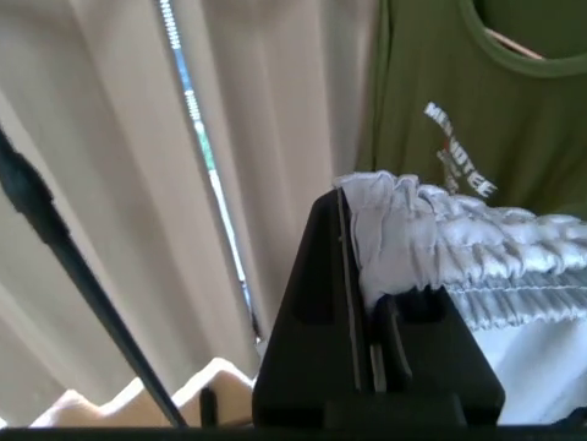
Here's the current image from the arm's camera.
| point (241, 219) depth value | 73.0 cm. |
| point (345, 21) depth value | 51.6 cm. |
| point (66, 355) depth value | 87.5 cm. |
